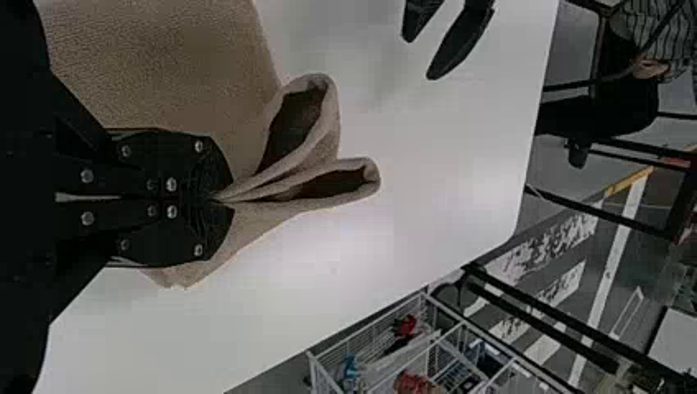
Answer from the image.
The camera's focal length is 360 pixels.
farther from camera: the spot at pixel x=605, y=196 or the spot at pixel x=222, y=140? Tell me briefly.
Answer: The spot at pixel x=605, y=196, I'd say.
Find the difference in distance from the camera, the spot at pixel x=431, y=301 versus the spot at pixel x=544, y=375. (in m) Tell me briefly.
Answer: Close to 0.37 m.
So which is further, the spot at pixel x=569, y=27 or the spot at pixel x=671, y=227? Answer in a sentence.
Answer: The farther one is the spot at pixel x=569, y=27.
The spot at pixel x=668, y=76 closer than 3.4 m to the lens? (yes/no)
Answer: yes
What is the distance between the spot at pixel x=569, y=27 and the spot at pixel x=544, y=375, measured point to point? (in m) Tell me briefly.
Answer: Looks like 1.91 m.
